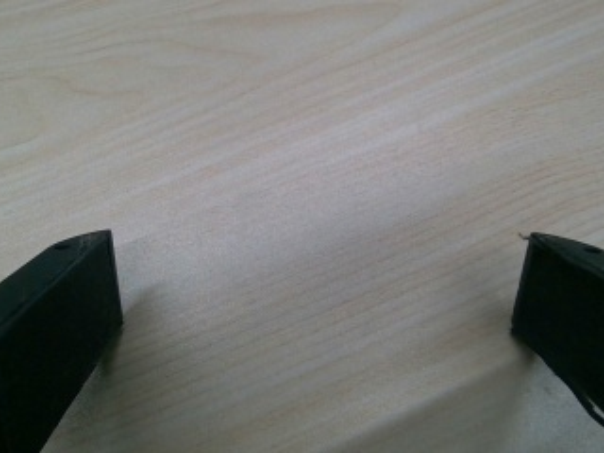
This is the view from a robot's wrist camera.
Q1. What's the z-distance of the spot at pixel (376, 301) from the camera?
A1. About 9.9cm.

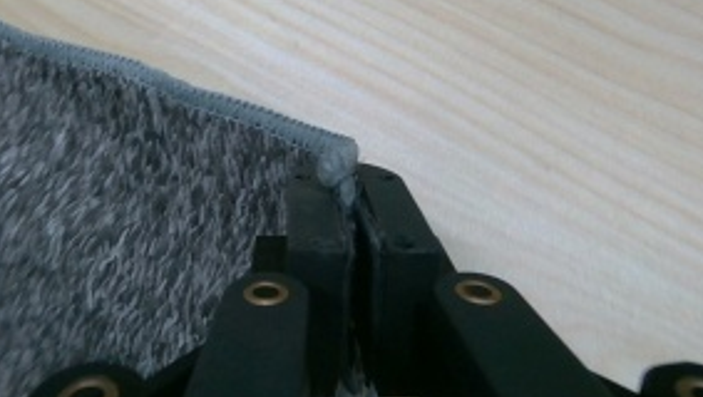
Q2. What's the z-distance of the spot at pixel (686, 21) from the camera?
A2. About 18.9cm.

